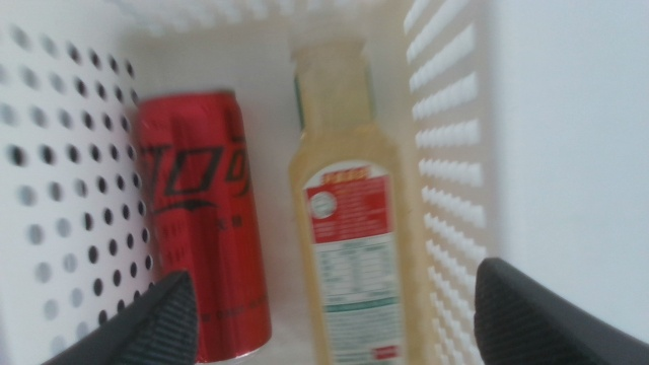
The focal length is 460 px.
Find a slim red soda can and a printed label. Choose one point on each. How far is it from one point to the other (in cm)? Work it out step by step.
Slim red soda can: at (208, 217), depth ≈ 22.4 cm
Printed label: at (355, 223), depth ≈ 20.9 cm
Offset across the image ≈ 7.1 cm
Depth offset = 22.4 - 20.9 = 1.5 cm
Distance = √(offset across the image² + depth offset²) = √(7.1² + 1.5²) = 7.3 cm
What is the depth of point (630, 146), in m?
0.278
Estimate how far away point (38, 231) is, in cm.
17.9
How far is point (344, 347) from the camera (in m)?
0.217
